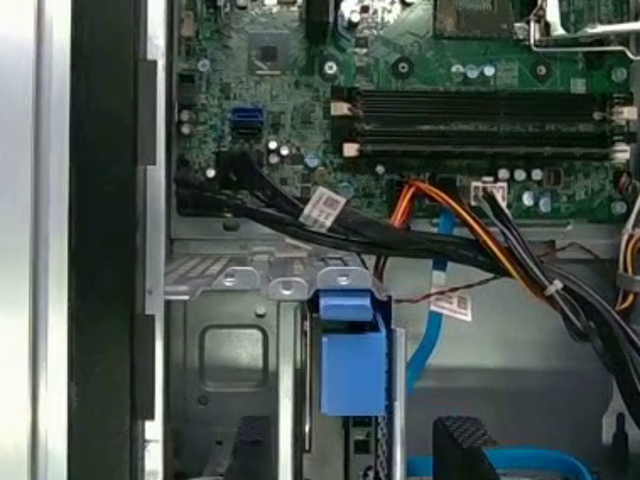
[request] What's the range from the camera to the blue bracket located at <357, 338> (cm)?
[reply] 21.5 cm
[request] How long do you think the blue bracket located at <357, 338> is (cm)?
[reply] 4.0 cm
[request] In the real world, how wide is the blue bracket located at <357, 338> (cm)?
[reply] 2.1 cm
